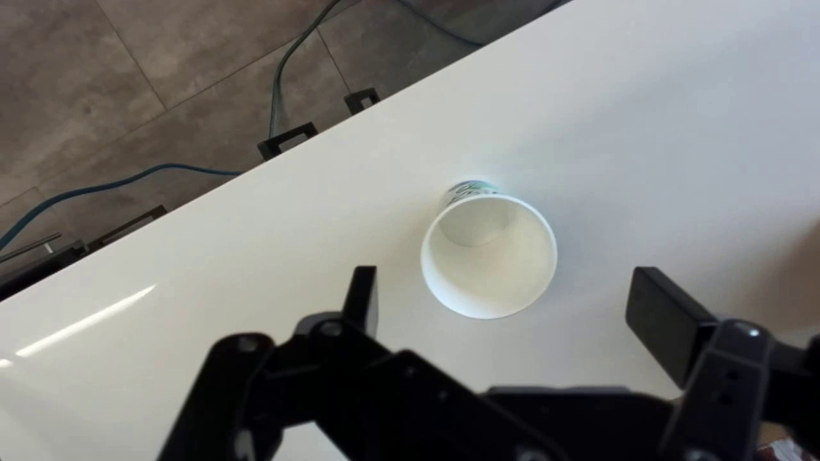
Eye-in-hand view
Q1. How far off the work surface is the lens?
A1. 0.401 meters

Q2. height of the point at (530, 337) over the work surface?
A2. 0.000 meters

